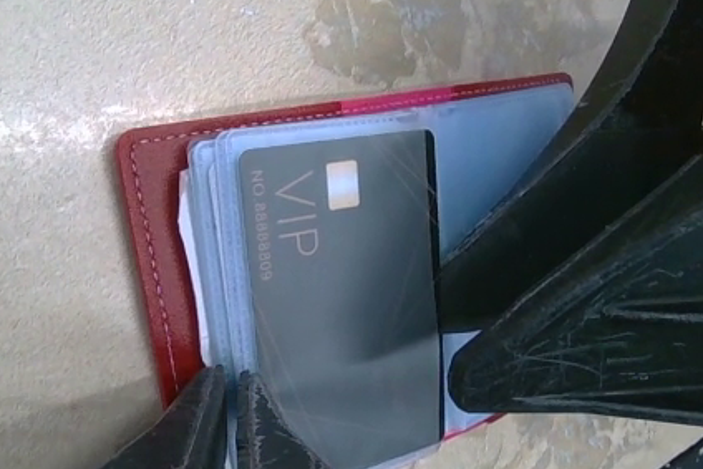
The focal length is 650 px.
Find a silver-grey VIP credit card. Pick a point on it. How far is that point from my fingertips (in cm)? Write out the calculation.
Where the fingertips would meet: at (230, 385), depth ≈ 14.8 cm
Silver-grey VIP credit card: at (342, 244), depth ≈ 15.8 cm
Ahead = object depth - fingertip depth = 15.8 - 14.8 = 1.0 cm
Right of the fingertips ≈ 2.7 cm
Down from the fingertips ≈ -3.3 cm
Straight-line distance = √(ahead² + right² + down²) = √(1.0² + 2.7² + (-3.3)²) = 4.4 cm
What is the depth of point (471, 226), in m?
0.181
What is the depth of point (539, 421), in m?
0.227
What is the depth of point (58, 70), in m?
0.130
